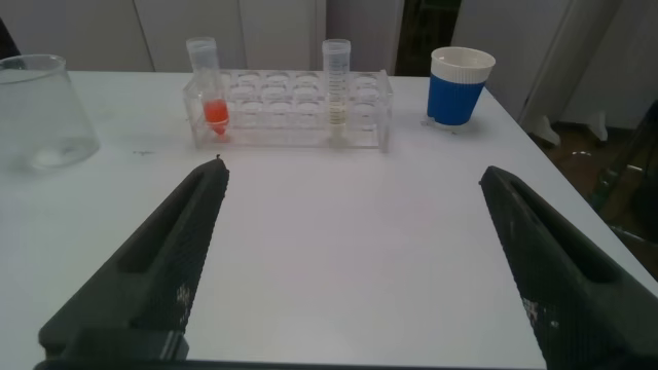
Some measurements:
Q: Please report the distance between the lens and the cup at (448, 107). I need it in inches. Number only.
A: 17.2
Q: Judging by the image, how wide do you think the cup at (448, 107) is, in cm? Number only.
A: 6.3
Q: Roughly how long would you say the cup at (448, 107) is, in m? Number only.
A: 0.101
